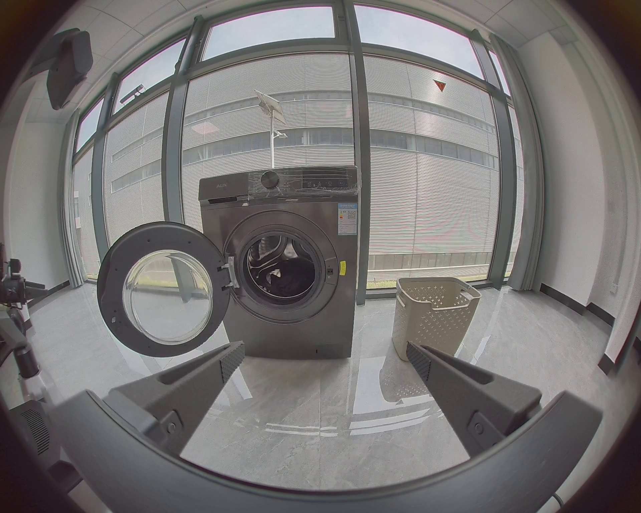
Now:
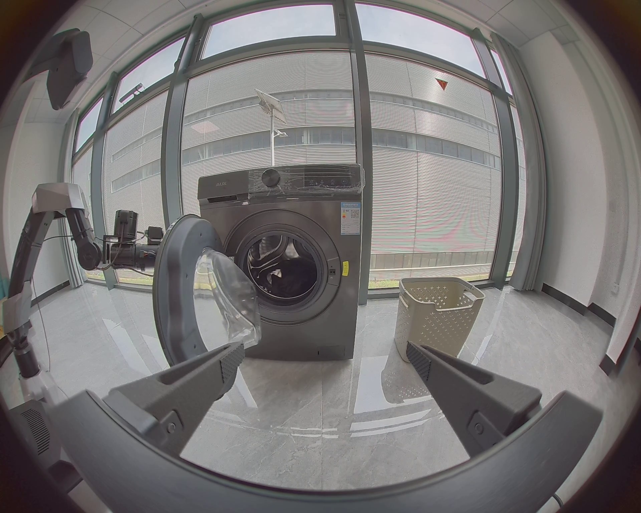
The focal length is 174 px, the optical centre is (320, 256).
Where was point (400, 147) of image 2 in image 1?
[399, 148]
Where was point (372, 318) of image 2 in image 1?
[370, 317]
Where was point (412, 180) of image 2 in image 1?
[411, 181]
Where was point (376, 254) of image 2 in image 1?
[376, 255]
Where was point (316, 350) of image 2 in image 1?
[315, 348]
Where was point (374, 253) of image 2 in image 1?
[373, 254]
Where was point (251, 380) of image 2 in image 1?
[250, 378]
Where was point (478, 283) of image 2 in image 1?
[476, 283]
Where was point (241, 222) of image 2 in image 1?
[241, 223]
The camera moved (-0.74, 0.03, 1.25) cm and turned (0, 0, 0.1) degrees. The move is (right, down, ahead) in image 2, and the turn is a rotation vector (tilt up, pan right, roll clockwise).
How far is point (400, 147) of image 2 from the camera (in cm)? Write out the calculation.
Same point in image 1: (399, 148)
Lens distortion: too large to triangulate
Estimated depth ≈ 102.1 cm
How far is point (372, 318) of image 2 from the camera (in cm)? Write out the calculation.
Same point in image 1: (370, 317)
Lens distortion: small
Corrected for the turn = (370, 317) rotated by (0, 0, -0.1) degrees = (370, 317)
Disparity in x = 370 − 372 = -2 px, too small to triangulate
Estimated depth ≈ 107.6 cm
